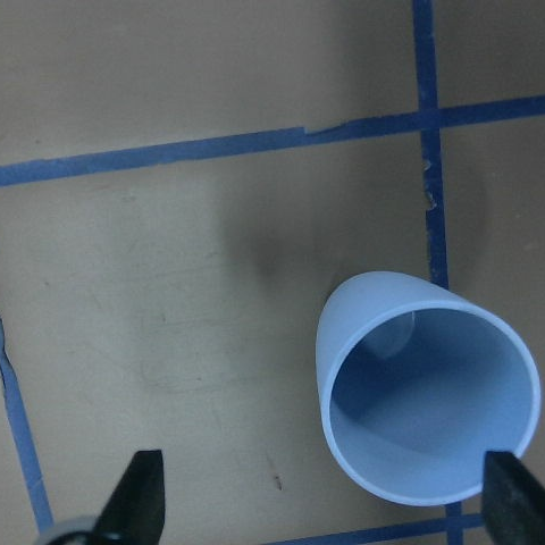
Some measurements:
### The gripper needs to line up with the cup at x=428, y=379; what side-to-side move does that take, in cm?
right: 6.2

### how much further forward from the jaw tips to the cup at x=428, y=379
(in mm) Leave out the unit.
104

